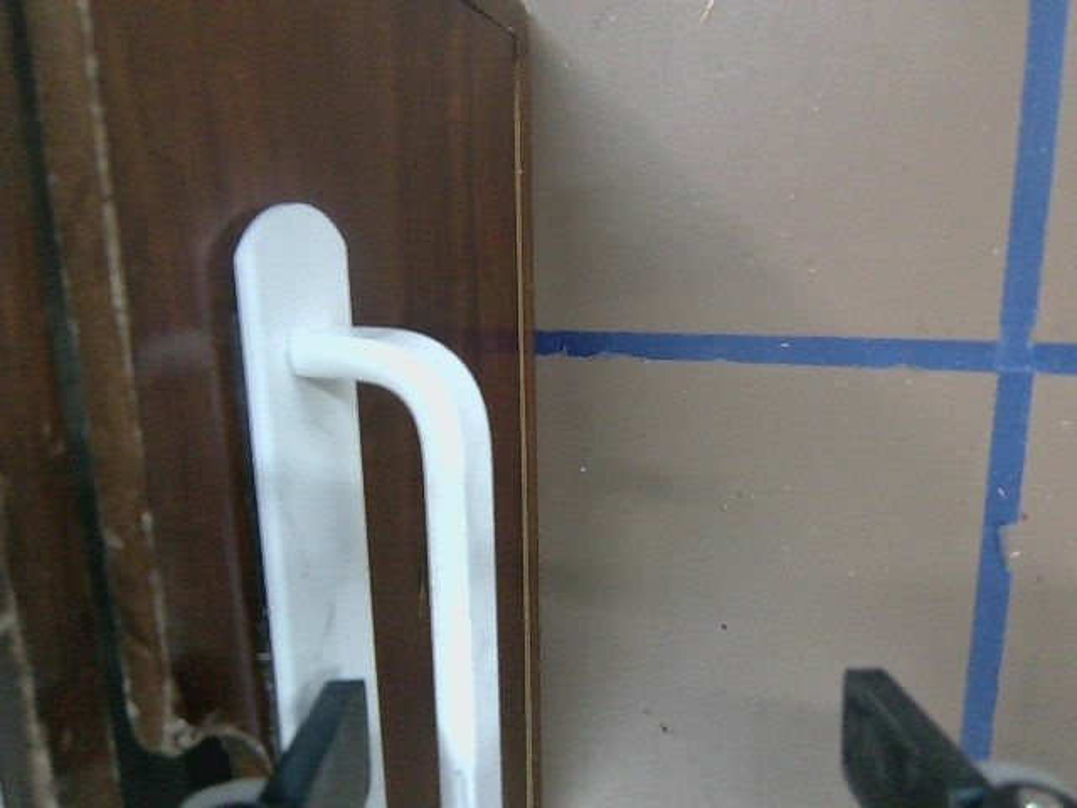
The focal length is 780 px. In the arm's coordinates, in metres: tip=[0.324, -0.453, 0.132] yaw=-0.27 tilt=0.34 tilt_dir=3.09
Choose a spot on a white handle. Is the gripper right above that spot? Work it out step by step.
White handle: at (305, 357)
Where the gripper would land: (696, 505)
Gap right in the picture ≈ -0.043 m
Gap up in the picture ≈ 0.071 m
Picture right, in the arm's axes = (cos(yaw), sin(yaw)) = (cos(-0.27), sin(-0.27)) = (0.964, -0.267)
Picture up, in the arm's axes = (-sin(yaw), cos(yaw)) = (0.267, 0.964)
Move = gap right · picture right + gap up · picture up = -0.043 · (0.964, -0.267) + 0.071 · (0.267, 0.964) = (-0.022, 0.080) m
New position = tip + move = (0.324, -0.453) + (-0.022, 0.080) = (0.302, -0.373) m
Length of the move = √((-0.022)² + 0.080²) = 0.083 m
Lined up (within 0.02 m)? 0.083 ≥ 0.02, so no
